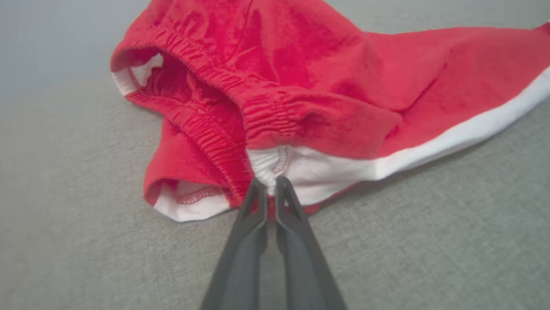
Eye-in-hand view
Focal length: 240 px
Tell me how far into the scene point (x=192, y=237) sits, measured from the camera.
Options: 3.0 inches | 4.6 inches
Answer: 4.6 inches
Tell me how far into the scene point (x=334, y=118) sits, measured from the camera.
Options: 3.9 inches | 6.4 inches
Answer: 3.9 inches
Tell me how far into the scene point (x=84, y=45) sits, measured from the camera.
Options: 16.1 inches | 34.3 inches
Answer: 16.1 inches
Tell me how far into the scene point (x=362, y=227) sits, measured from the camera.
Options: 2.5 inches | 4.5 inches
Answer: 4.5 inches
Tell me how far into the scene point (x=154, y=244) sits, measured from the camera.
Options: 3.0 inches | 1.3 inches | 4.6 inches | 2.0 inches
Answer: 4.6 inches
